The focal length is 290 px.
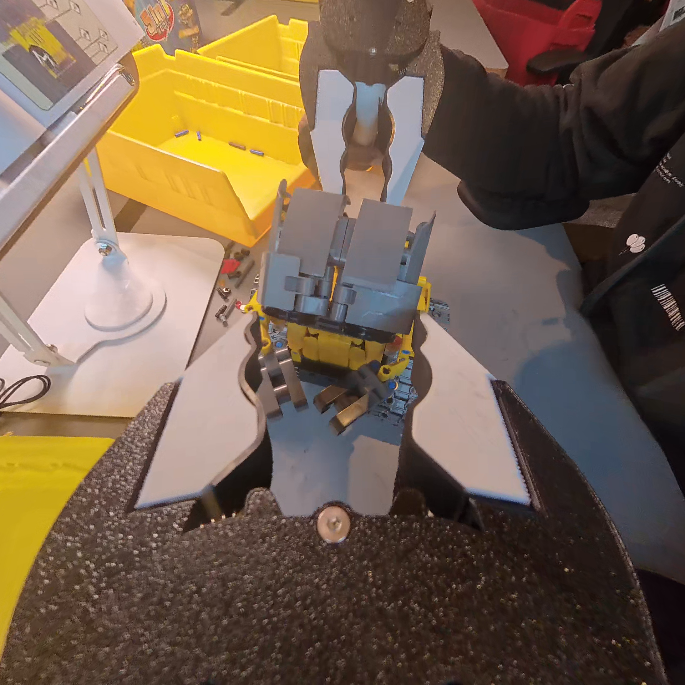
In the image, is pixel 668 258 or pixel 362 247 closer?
pixel 362 247

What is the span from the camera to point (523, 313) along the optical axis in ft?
1.086

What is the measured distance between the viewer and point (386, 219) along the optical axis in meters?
0.130

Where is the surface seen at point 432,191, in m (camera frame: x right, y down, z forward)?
(0.138, -0.232, 0.440)

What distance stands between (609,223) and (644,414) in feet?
1.098

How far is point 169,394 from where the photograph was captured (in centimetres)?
8.5

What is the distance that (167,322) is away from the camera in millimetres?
298

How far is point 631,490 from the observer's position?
0.241m

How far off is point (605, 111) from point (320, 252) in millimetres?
374

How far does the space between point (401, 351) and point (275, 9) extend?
3.122ft

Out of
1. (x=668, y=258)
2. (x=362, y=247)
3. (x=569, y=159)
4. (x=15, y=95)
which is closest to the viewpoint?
(x=362, y=247)

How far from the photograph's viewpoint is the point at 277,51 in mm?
535

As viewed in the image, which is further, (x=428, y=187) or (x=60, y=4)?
(x=428, y=187)

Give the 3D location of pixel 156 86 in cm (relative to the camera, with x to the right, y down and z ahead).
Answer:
(-27.8, -38.1, 42.8)

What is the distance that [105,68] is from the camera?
0.669ft

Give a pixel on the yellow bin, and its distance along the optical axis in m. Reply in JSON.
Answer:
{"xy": [192, 163], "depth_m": 0.273}

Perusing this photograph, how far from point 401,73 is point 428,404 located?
23.3cm

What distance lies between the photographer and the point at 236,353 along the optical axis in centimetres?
10.2
